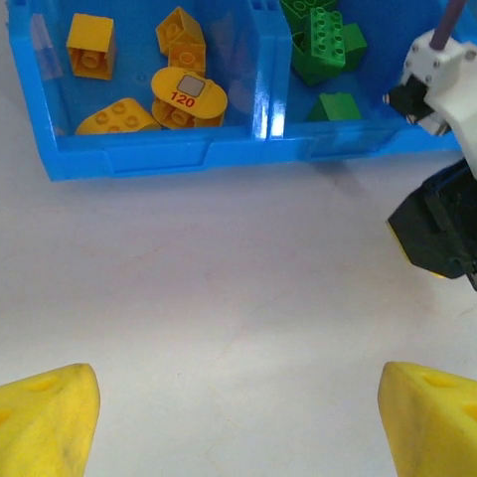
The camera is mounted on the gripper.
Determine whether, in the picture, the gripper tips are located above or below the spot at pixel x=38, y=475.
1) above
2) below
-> 1
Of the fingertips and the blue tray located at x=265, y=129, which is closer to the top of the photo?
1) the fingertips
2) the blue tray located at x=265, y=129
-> 2
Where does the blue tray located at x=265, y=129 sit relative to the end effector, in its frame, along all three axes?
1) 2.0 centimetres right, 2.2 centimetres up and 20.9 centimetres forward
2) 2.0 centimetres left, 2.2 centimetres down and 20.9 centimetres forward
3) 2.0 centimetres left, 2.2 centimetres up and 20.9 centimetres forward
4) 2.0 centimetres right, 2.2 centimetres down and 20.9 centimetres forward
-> 1
